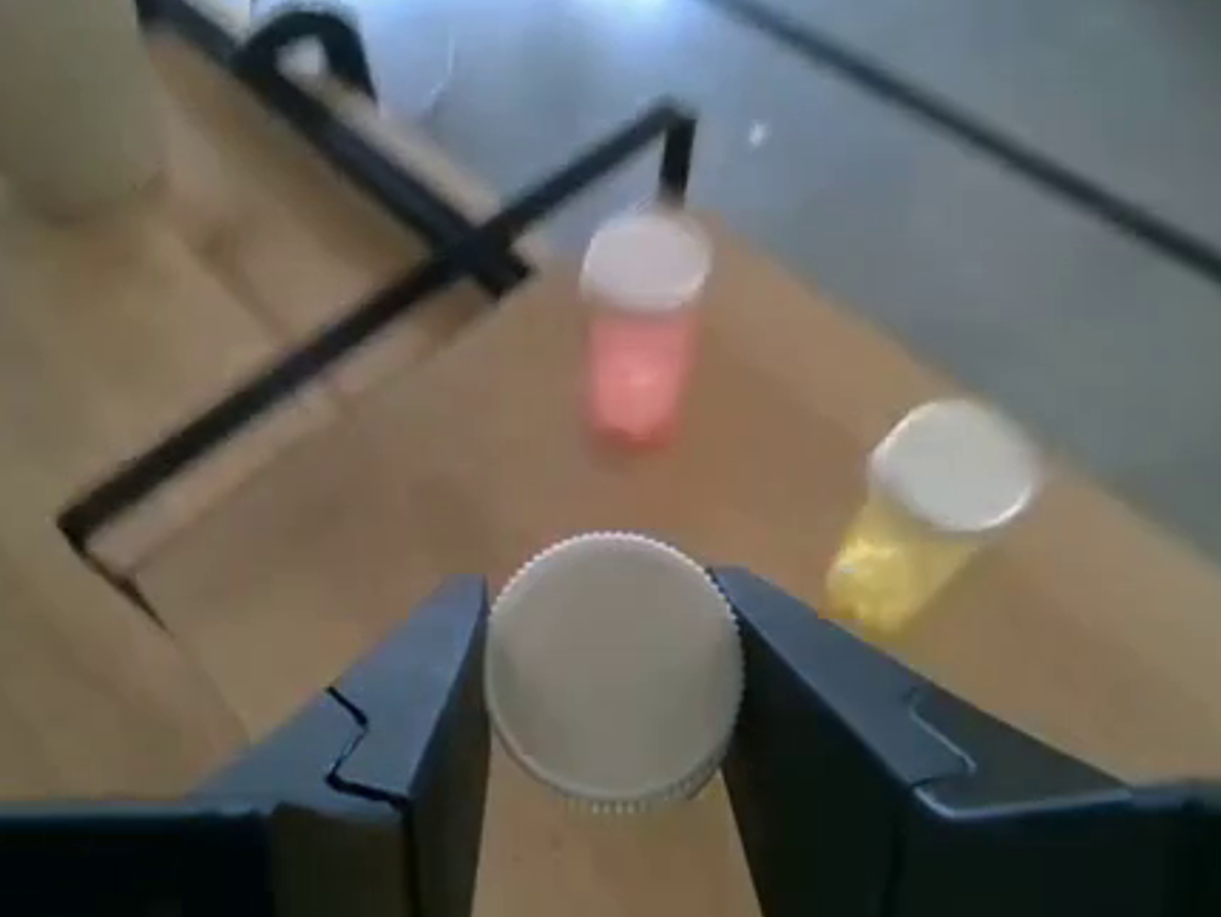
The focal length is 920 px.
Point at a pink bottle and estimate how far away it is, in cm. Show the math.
Location: (648, 259)
Edges: (589, 320), (698, 337)
Apparent span = √((698 − 589)² + (337 − 320)²) = 110 px
True span ≈ 2.6 cm
Distance from the camera = focal length × true span ÷ apparent span = 920 × 2.6 ÷ 110 = 21.7 cm
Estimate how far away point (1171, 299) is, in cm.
152.0
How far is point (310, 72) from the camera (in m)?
0.562
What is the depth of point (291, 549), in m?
0.237
